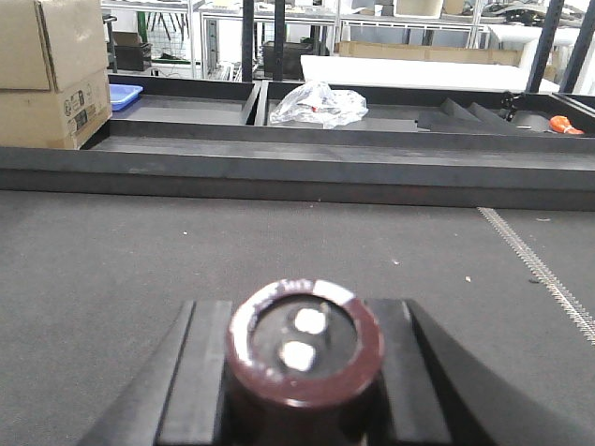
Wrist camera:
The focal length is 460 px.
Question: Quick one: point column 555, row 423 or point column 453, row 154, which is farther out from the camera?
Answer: point column 453, row 154

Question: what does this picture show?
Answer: a close-up of a shiny dark red rounded object at a dark gripper, over a dark grey work surface with a cluttered workspace behind it.

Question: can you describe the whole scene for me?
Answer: a dark grey surface fills most of the view, with a shiny dark red rounded object held at the bottom between dark gripper fingers. behind the surface there's a black frame or rail, with a crumpled clear plastic bag, a cardboard box on the left and something orange on the right. farther back there are white tables or shelves with assorted stuff on them.

